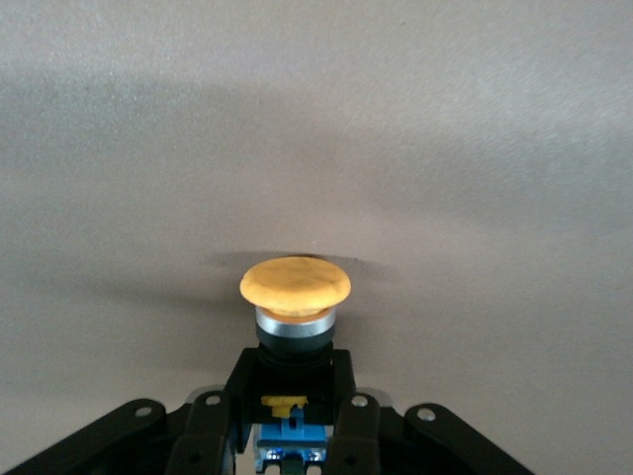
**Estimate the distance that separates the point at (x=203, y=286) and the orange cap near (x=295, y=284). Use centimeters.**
Best guess: 5.2 centimeters.

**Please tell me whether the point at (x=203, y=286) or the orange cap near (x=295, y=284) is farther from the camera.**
I think the point at (x=203, y=286).

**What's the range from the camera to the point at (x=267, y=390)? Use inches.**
Depth: 5.3 inches.

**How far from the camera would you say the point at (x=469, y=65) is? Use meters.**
The point at (x=469, y=65) sits about 0.133 meters away.

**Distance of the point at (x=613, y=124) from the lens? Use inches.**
Close to 5.4 inches.

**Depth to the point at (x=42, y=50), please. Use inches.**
Looks like 5.3 inches.

